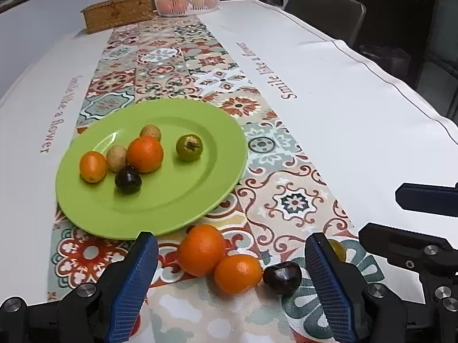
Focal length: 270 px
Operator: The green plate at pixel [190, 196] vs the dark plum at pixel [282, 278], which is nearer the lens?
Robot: The dark plum
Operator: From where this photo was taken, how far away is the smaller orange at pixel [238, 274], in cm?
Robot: About 18.2 cm
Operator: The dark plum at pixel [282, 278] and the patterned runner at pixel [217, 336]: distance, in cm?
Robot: About 6.4 cm
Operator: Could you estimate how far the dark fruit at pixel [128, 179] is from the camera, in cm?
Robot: About 25.4 cm
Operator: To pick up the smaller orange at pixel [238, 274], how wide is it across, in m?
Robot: About 0.035 m
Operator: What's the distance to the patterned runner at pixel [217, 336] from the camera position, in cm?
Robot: About 17.0 cm
